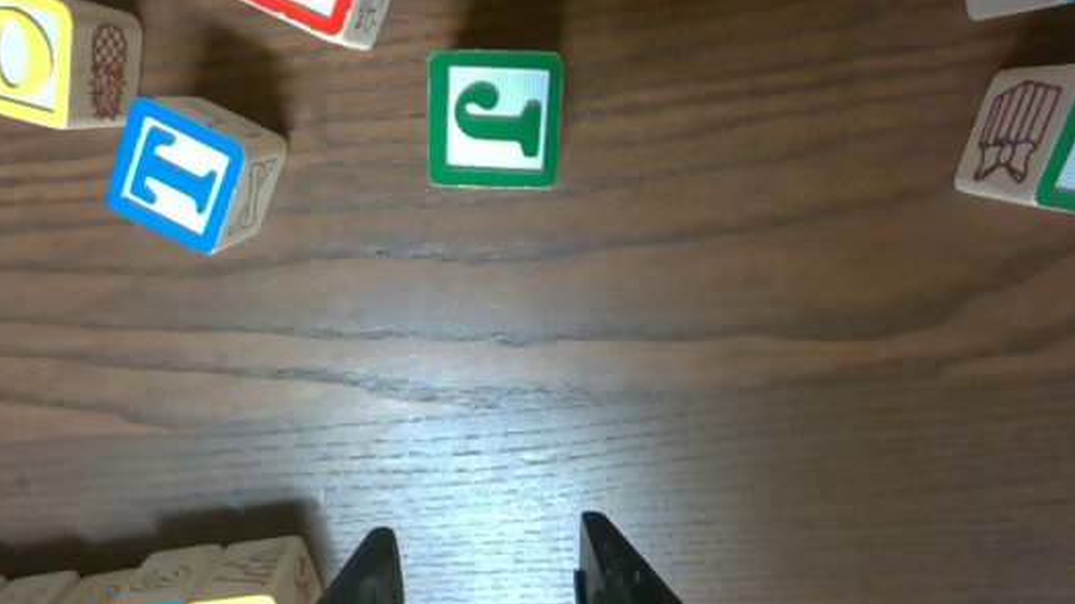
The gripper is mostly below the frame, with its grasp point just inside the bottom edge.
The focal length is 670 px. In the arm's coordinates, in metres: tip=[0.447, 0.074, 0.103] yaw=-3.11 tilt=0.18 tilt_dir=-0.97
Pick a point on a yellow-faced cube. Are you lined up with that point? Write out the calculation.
Yellow-faced cube: at (253, 600)
Where the gripper would land: (505, 344)
Offset right in the image ≈ -0.076 m
Offset up in the image ≈ -0.079 m
Image right, in the arm's axes = (cos(yaw), sin(yaw)) = (cos(-3.11), sin(-3.11)) = (-1.000, -0.032)
Image up, in the arm's axes = (-sin(yaw), cos(yaw)) = (0.032, -1.000)
Move = offset right · image right + offset up · image up = -0.076 · (-1.000, -0.032) + (-0.079) · (0.032, -1.000) = (0.073, 0.081) m
Target = tip + move = (0.447, 0.074) + (0.073, 0.081) = (0.520, 0.155) m
Length of the move = √(0.073² + 0.081²) = 0.109 m
Lined up (within 0.02 m)? 0.109 ≥ 0.02, so no
